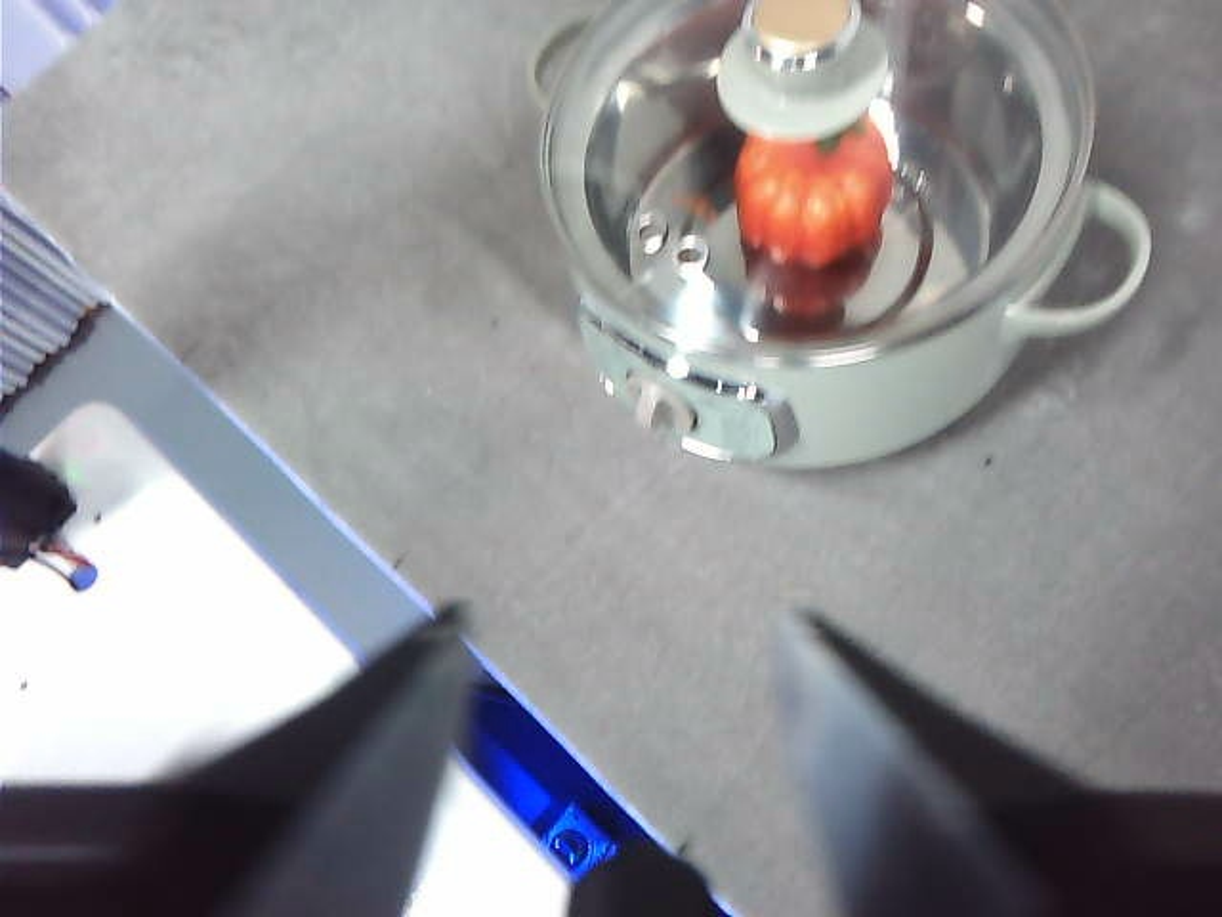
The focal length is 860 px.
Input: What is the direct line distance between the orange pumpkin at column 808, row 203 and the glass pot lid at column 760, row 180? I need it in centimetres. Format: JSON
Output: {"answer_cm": 2.7}
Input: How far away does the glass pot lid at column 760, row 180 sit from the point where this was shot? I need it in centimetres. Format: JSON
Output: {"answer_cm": 42.1}
